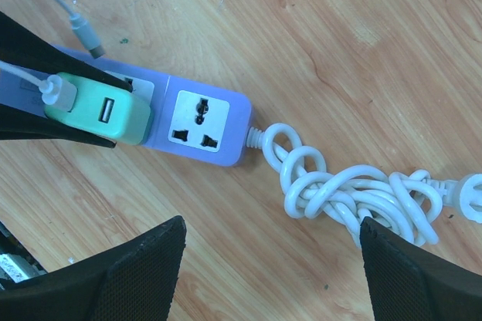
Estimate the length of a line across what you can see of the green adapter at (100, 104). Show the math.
Actual span ≈ 2.5 cm
Endpoints: (92, 133), (107, 85)
Span in pixels = sqrt((107 - 92)^2 + (133 - 85)^2) = 50 px
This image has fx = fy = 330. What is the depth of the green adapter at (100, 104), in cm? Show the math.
Distance from the camera = focal length * actual span / span in pixels = 330 * 2.5 / 50 = 16.5 cm
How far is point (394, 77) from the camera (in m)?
0.247
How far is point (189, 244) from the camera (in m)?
0.248
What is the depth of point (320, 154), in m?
0.248
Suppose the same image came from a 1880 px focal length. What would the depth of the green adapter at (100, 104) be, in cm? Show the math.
Distance from the camera = focal length * actual span / span in pixels = 1880 * 2.5 / 50 = 94.0 cm
